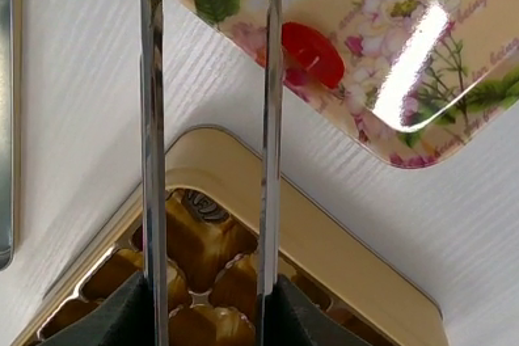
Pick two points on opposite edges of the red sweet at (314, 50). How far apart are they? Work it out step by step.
Physical size ≈ 1.5 cm
Endpoints: (300, 65), (327, 38)
Apparent size = √((327 - 300)² + (65 - 38)²) = 38 px
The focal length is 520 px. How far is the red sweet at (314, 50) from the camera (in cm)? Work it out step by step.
Distance = focal length · physical size / apparent size = 520 · 1.5 / 38 = 20.5 cm
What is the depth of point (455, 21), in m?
0.20
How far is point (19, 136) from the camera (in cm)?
26.1
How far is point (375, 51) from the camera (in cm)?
21.2
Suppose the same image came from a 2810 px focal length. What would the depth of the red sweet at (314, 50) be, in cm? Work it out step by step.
Distance = focal length · physical size / apparent size = 2810 · 1.5 / 38 = 110.9 cm
